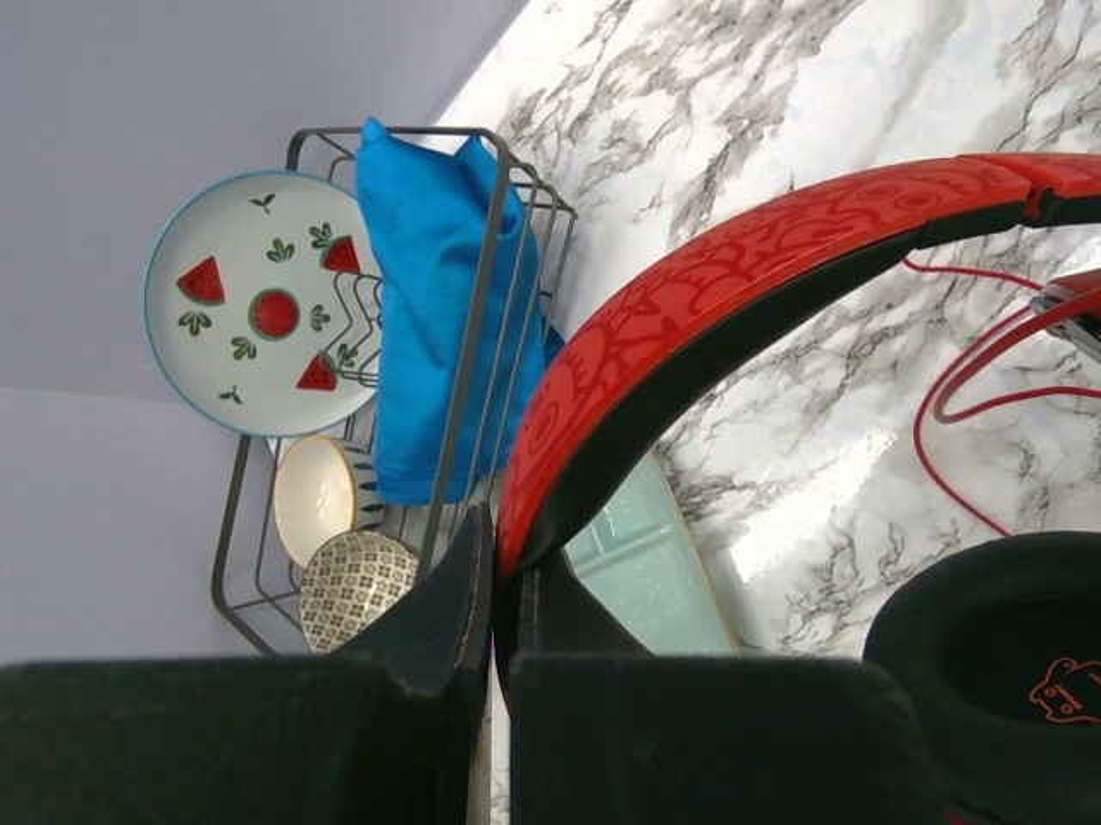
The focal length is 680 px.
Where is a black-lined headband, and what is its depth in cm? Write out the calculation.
Location: (723, 275)
Edges: (512, 463), (1024, 153)
Size in pixels = √((1024 − 512)² + (463 − 153)²) = 599 px
True size ≈ 9.2 cm
Distance from the camera = focal length × true size / size in pixels = 680 × 9.2 / 599 = 10.4 cm
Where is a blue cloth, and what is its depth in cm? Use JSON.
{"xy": [422, 293], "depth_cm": 42.3}
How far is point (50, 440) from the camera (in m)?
0.568
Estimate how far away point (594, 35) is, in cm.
51.8
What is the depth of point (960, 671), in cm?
16.5
